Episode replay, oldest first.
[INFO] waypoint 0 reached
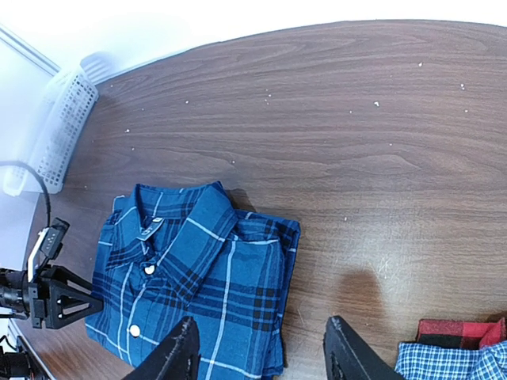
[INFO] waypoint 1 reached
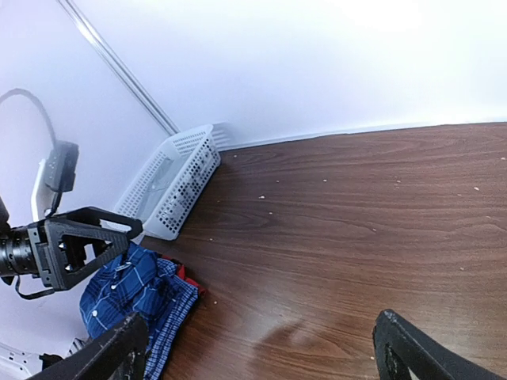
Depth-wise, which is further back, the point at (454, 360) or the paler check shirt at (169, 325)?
paler check shirt at (169, 325)
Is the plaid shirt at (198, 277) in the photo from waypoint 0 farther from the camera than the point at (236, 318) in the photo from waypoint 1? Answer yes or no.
no
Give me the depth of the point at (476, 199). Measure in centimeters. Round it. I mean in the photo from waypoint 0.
20
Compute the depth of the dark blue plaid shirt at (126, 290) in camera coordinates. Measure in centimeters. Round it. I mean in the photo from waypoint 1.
44
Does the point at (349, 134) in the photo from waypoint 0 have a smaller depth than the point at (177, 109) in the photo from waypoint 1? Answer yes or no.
yes
